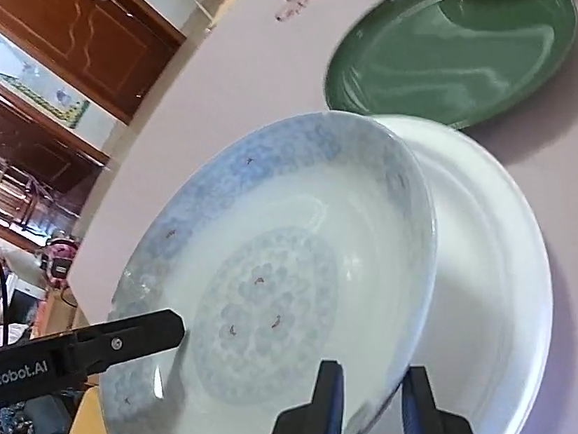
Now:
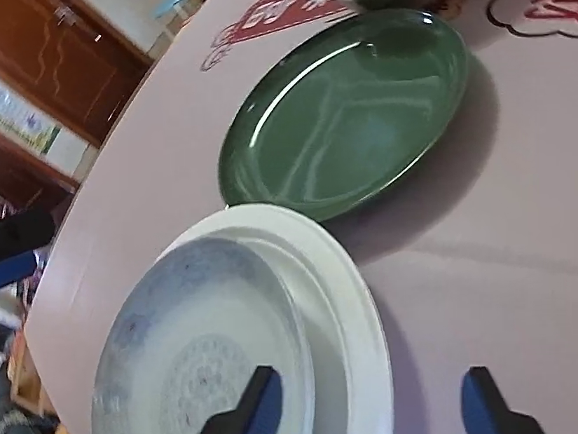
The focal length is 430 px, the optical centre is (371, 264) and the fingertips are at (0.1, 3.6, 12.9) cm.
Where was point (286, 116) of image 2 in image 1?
[391, 50]
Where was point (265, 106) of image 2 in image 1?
[371, 38]
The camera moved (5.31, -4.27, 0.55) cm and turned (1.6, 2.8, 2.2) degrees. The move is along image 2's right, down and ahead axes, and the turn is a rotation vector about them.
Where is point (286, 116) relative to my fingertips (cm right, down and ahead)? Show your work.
Same point in image 1: (391, 50)
Lens distortion: too large to triangulate
Depth ≈ 28.1 cm
Right of the camera ≈ -5.9 cm
Down from the camera ≈ -10.3 cm
Offset = (right, down, depth) - fingertips = (-5.9, -10.3, 28.1) - (0.1, 3.6, 12.9) = (-6.0, -13.9, 15.2) cm
If I closed now, would that point be between the fingertips? no
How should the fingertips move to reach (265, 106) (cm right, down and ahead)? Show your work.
Same point in image 1: (371, 38)
Lens distortion: too large to triangulate
Depth ≈ 29.1 cm
Right of the camera ≈ -7.7 cm
Down from the camera ≈ -11.5 cm
Offset = (right, down, depth) - fingertips = (-7.7, -11.5, 29.1) - (0.1, 3.6, 12.9) = (-7.8, -15.1, 16.2) cm
If I closed now, would that point be between the fingertips? no
